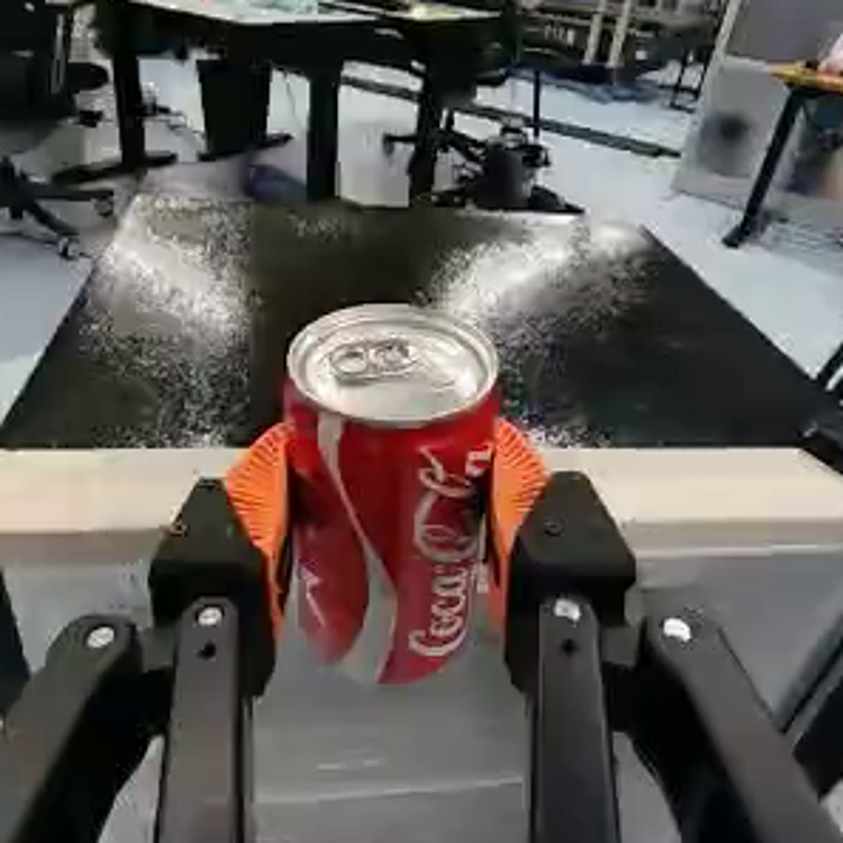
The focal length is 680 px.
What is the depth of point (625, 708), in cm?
11.7
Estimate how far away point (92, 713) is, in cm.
11.0
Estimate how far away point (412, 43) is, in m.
2.108
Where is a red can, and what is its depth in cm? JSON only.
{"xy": [393, 381], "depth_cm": 17.5}
